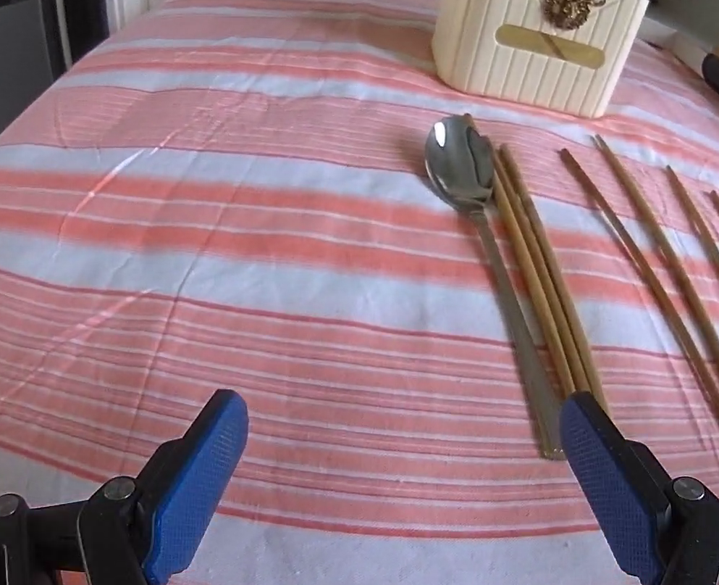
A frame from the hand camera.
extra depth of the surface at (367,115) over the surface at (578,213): 4.1 centimeters.
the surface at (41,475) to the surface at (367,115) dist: 27.5 centimeters.
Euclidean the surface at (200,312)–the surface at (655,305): 22.5 centimeters.
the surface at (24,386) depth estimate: 14.3 centimeters.
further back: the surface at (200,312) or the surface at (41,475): The surface at (200,312).
